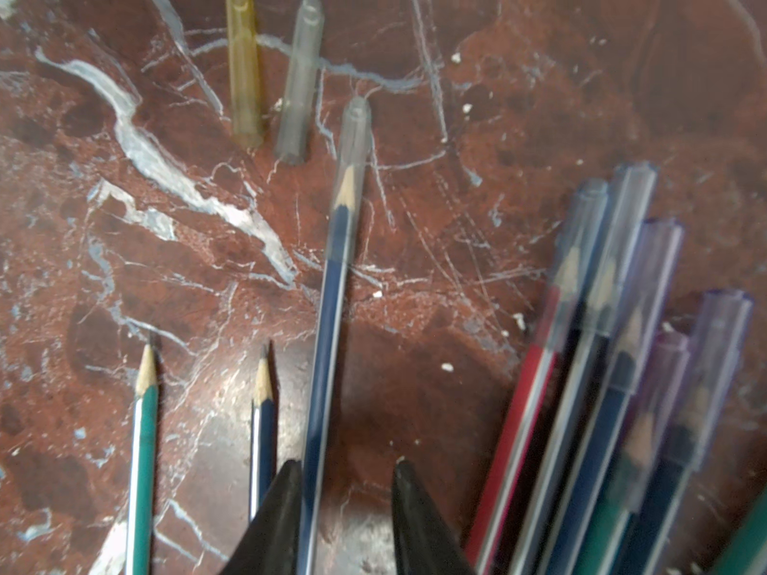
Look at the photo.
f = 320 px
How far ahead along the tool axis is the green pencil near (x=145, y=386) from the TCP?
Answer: 0.8 in
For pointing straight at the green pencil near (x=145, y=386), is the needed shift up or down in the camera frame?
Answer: up
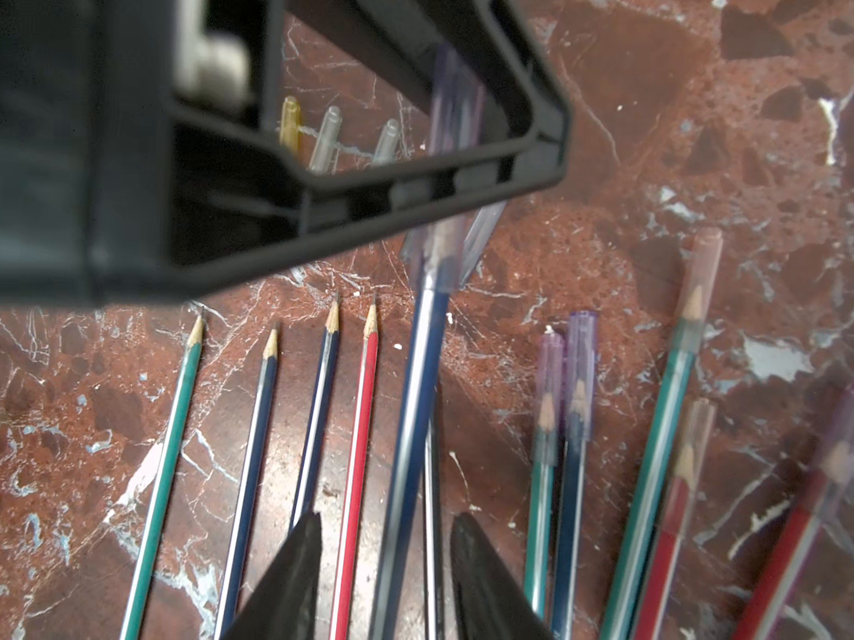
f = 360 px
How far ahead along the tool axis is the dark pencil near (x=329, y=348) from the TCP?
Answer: 3.0 in
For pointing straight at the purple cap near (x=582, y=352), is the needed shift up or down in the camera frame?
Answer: up
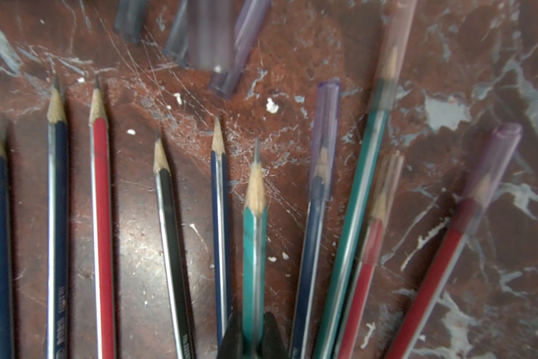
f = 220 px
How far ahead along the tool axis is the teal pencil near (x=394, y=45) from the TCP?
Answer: 2.1 in
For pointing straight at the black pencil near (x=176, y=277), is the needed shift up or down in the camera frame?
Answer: up
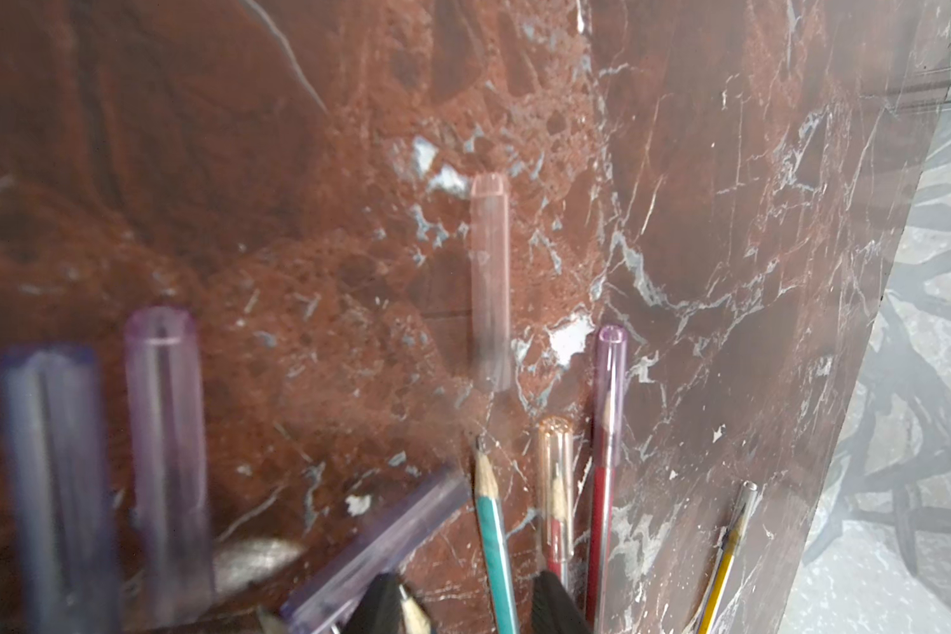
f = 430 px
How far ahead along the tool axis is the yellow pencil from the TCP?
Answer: 6.1 in
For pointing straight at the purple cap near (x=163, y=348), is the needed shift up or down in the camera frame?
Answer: up
